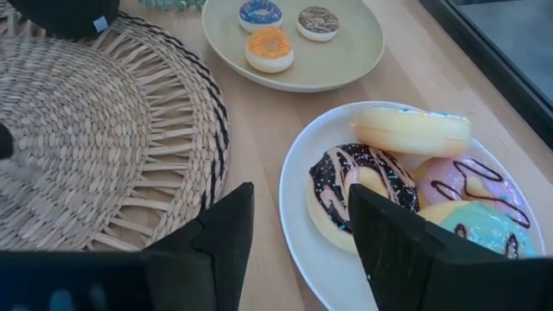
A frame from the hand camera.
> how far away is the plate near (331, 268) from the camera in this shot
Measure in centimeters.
18.9 centimeters from the camera.
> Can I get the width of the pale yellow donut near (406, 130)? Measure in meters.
Approximately 0.029 meters.
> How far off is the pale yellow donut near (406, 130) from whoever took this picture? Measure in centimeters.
18.8 centimeters from the camera.
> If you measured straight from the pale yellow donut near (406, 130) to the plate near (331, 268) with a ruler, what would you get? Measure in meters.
Around 0.106 meters, point to point.
